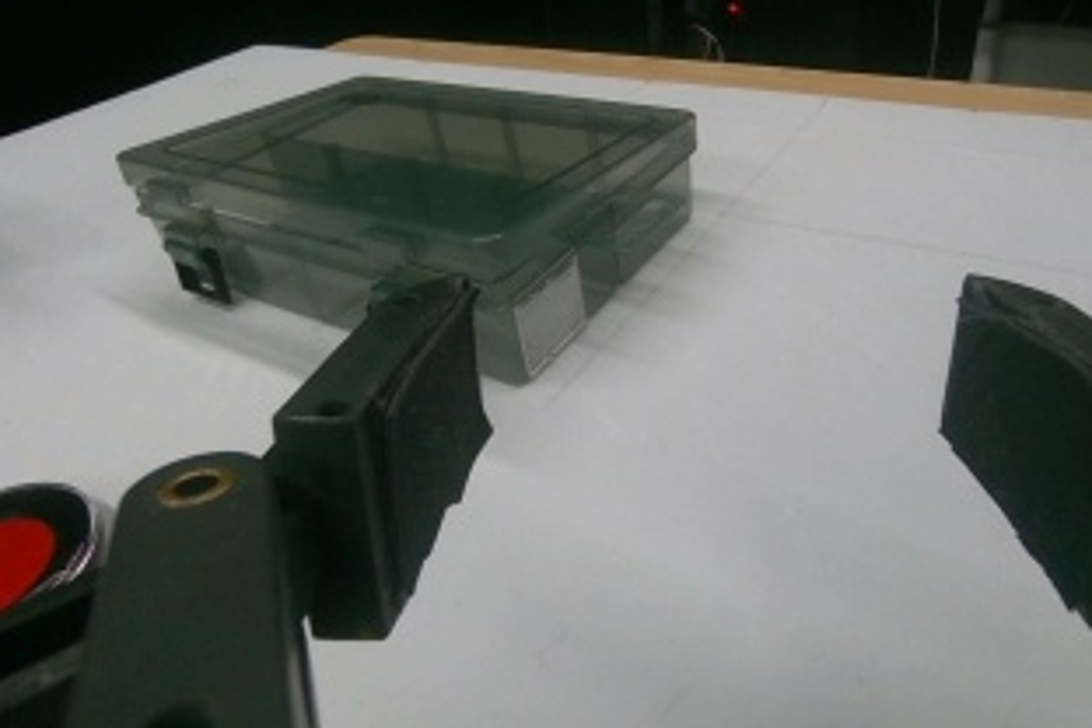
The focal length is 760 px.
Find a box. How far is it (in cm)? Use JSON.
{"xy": [323, 194], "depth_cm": 25.4}
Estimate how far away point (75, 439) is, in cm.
24.8
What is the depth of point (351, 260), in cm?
25.5
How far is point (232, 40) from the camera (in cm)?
112.7
